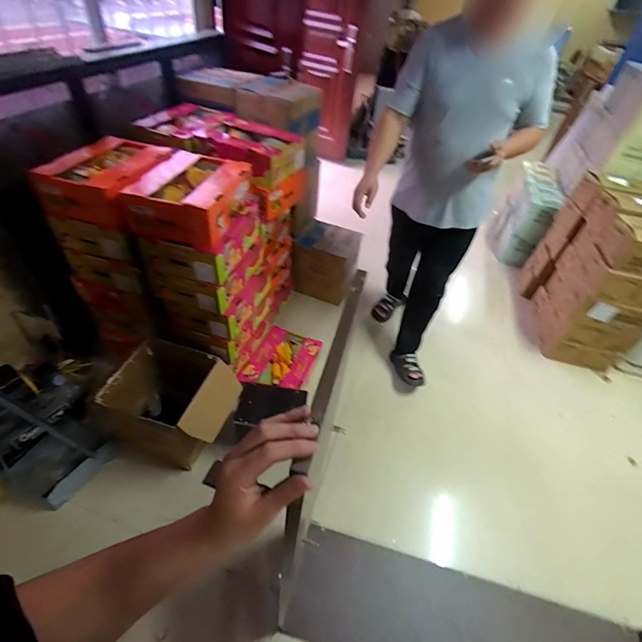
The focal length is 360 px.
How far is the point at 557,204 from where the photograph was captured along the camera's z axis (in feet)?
7.777

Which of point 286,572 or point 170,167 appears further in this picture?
point 170,167

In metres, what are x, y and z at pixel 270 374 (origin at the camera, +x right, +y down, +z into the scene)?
(-0.236, 0.249, 1.697)

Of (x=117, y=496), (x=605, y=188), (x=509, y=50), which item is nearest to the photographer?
(x=509, y=50)

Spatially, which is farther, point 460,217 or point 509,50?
point 460,217

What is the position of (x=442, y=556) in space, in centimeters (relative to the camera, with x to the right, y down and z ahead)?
(67.7, 131.7, 201.9)

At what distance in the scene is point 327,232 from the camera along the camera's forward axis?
7.058 feet

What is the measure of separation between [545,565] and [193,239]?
7.583ft

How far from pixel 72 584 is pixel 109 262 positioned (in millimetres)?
1190

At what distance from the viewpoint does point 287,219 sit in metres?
1.949

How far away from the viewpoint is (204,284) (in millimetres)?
1284

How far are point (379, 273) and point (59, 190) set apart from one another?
1566 mm

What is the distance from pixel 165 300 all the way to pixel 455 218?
4.097ft

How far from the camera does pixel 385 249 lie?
204.0 cm

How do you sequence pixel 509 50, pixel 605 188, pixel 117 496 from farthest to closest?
1. pixel 605 188
2. pixel 117 496
3. pixel 509 50

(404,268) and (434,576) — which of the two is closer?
(434,576)

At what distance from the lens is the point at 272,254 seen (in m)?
1.935

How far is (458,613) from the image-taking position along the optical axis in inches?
46.79

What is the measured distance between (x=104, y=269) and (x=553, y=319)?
89.64 inches

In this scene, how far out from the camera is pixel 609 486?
184.3 cm

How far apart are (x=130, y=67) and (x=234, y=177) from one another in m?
1.022

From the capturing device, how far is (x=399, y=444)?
82.08 inches

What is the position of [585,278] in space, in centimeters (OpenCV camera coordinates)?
(135.3, -21.8, 185.3)
